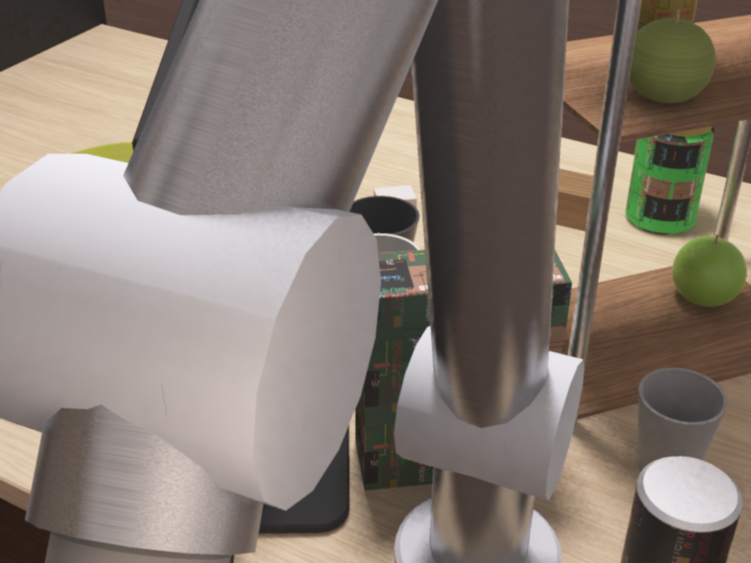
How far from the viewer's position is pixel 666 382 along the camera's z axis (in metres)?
0.926

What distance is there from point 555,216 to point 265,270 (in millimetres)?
309

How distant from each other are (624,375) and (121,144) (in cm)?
68.9

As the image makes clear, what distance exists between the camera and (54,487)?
32.4 cm

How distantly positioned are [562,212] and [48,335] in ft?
3.272

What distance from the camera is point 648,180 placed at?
4.009 ft

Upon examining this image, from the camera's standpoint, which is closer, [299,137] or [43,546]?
[299,137]

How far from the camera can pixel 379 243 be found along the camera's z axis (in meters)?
1.083

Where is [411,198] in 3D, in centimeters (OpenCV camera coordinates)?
(4.3, -9.9, 126.5)

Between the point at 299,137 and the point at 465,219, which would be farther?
the point at 465,219

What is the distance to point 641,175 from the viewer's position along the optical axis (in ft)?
4.034

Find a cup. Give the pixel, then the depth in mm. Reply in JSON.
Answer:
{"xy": [679, 404], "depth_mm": 935}

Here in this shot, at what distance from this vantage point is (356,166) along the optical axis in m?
0.352

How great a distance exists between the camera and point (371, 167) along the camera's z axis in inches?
54.53

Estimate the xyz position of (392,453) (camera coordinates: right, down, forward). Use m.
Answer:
(0.014, 0.143, 0.892)

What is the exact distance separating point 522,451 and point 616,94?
0.926 feet

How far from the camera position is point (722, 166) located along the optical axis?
2.949 m

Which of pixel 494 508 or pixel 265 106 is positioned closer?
pixel 265 106
